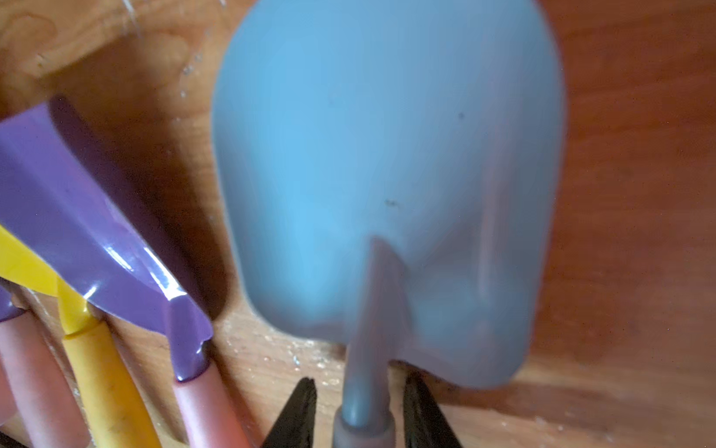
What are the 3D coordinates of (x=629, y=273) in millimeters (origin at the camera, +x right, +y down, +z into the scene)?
(56, 10, 60)

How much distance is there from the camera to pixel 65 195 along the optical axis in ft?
0.344

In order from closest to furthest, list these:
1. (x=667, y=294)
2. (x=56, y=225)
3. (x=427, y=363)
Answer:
(x=667, y=294) < (x=427, y=363) < (x=56, y=225)

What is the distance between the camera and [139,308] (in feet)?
0.418

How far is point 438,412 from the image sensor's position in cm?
7.6

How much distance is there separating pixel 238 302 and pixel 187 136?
57mm

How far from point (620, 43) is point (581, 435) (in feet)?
0.294

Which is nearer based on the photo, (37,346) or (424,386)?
(424,386)

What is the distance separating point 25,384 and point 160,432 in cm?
8.9

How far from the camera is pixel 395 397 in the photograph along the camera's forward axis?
0.326 ft

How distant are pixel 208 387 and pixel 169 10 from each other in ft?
0.418

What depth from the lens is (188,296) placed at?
10.4 centimetres

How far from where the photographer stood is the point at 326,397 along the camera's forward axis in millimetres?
115

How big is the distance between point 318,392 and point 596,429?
8.9 centimetres

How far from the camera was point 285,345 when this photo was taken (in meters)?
0.111

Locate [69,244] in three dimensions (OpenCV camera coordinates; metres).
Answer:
(-0.112, 0.007, 0.115)

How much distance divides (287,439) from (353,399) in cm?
1.7

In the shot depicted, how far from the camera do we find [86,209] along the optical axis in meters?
0.107

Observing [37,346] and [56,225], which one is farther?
[37,346]

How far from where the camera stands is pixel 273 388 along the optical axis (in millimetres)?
126

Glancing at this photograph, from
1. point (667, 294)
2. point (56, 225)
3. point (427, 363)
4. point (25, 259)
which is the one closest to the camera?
point (667, 294)

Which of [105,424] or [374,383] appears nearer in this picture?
[374,383]

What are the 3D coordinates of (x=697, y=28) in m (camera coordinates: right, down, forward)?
(0.052, -0.028, 0.044)
